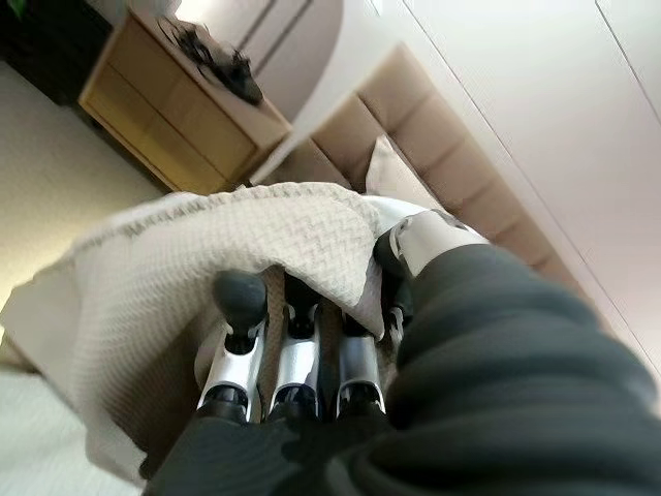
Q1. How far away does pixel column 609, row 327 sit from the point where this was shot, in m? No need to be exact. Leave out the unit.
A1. 1.30

